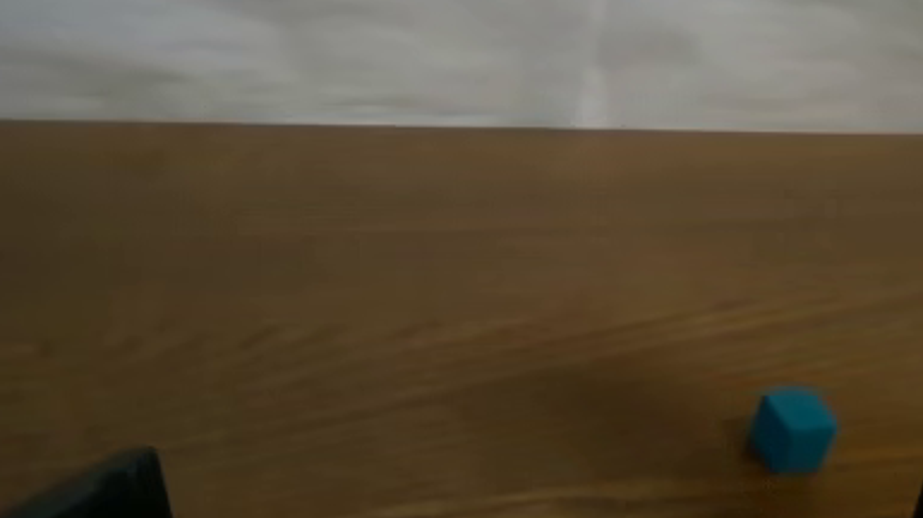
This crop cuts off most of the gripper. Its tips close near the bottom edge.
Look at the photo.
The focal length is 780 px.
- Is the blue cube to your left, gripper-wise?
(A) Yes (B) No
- (B) No
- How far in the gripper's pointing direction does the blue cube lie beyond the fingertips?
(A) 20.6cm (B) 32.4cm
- (A) 20.6cm
